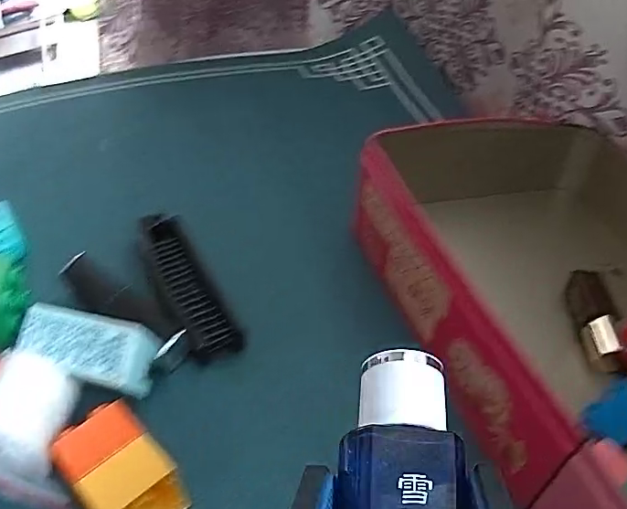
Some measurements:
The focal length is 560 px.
Range to the spot at pixel (621, 100)? -> 322 mm
Give me the depth of the spot at pixel (175, 449). -> 214 mm
The spot at pixel (173, 506) — depth? -> 188 mm
Is the spot at pixel (324, 160) nearer to the point the photo was taken from than the spot at pixel (55, 434)? True or false? -> false
depth of the spot at pixel (564, 234) -> 338 mm
Work out how far the spot at pixel (468, 140) is from the camera's viewpoint. -> 330 mm
In three-dimensional space, how far apart are the spot at pixel (564, 234) and the spot at pixel (621, 100)? -> 101 mm
